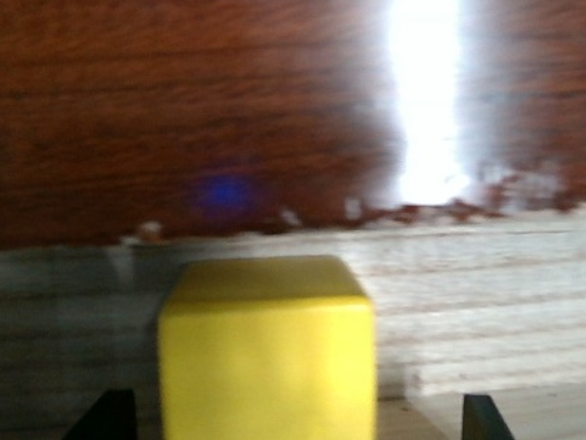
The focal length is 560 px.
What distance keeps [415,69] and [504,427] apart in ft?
0.286

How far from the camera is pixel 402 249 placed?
17.7 cm

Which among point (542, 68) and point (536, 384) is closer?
point (542, 68)

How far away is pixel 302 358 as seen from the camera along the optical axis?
12.4 cm

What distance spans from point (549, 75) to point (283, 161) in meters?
0.045

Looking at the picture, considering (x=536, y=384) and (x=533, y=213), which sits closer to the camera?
(x=533, y=213)

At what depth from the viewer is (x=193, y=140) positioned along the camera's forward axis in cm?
8.4

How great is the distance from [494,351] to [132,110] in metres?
0.149

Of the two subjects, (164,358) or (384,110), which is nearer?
(384,110)

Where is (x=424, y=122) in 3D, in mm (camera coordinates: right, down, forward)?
(21, -15, 85)

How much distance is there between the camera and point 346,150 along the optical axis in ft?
0.279

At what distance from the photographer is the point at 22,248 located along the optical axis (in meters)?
0.084

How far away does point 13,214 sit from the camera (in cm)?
8.4

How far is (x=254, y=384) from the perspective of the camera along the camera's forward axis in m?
0.124

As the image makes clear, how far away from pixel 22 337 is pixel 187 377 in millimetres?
78

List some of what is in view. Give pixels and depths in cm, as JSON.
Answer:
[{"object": "yellow block", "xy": [267, 378], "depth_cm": 12.4}]

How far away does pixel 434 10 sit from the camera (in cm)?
8.4

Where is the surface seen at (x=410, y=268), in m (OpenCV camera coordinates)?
(0.038, 0.016, 0.178)
